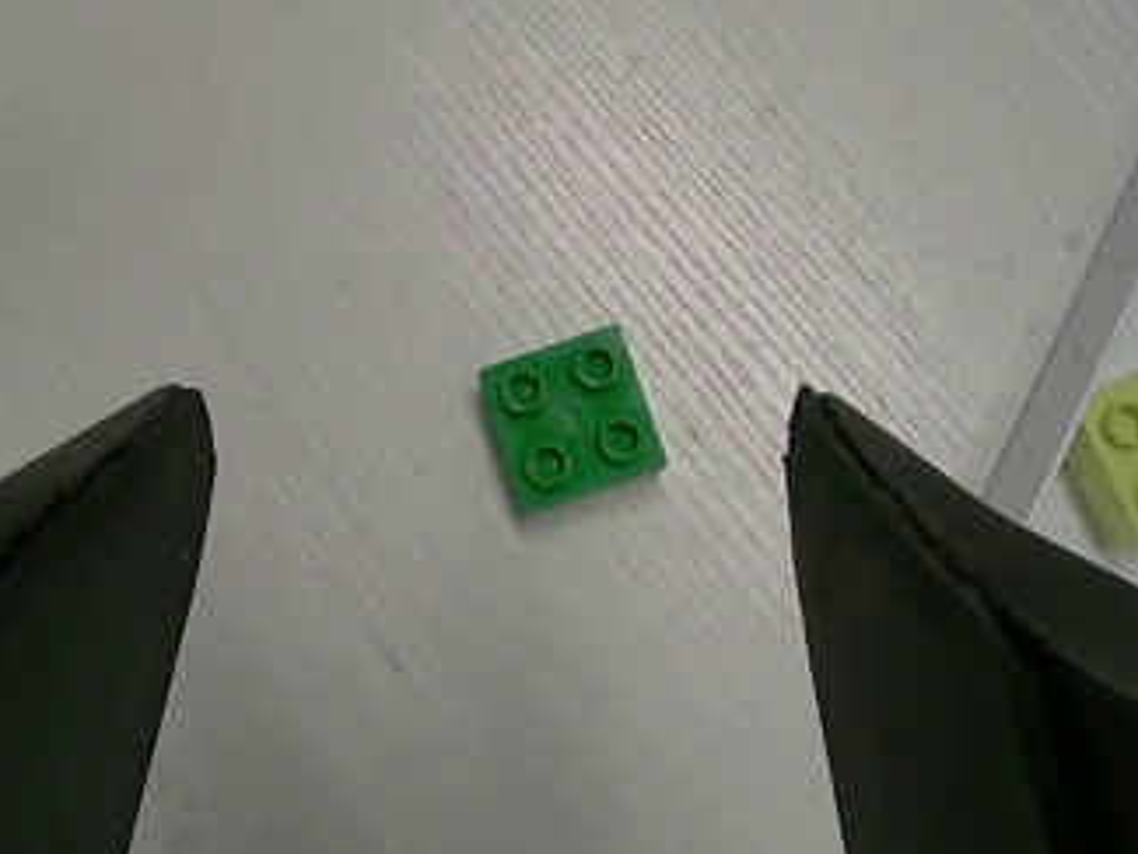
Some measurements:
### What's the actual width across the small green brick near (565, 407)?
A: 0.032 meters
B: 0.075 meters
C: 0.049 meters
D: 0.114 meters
A

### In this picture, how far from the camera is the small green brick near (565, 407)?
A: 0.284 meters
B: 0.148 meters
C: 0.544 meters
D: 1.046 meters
A

